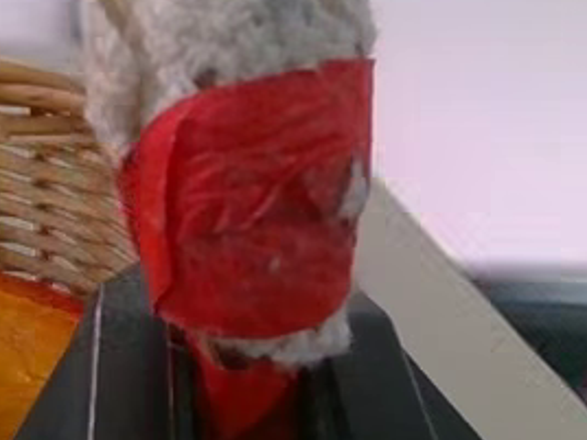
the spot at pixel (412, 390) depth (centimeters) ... 6.9
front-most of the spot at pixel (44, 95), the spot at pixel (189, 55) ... spot at pixel (189, 55)
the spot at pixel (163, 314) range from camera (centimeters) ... 6.2
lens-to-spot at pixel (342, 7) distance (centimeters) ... 6.4
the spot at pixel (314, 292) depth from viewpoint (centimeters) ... 6.4
